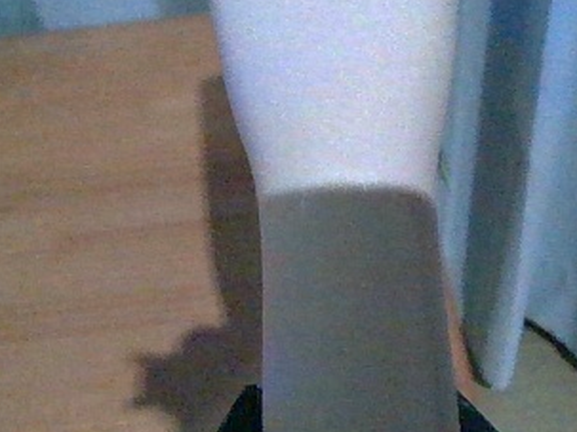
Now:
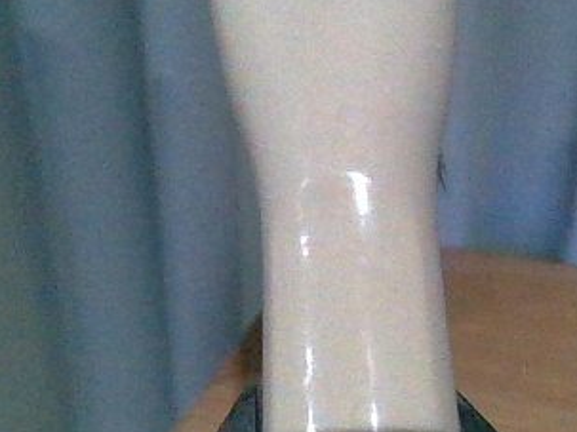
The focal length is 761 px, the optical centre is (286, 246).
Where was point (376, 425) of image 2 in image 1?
moved
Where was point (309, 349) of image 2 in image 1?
moved
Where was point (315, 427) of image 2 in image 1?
moved
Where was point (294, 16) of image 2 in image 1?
moved
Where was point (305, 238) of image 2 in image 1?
moved
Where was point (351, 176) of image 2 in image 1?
moved
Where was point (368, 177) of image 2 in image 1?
moved
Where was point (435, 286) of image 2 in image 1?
moved
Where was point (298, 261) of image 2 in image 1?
moved
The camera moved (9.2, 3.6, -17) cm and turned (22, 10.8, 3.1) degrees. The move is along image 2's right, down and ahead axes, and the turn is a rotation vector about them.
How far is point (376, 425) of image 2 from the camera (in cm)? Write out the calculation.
Same point in image 1: it moved, so can't triangulate
Depth: about 7.9 cm
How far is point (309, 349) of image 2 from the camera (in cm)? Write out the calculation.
Same point in image 1: it moved, so can't triangulate
Depth: about 8.3 cm
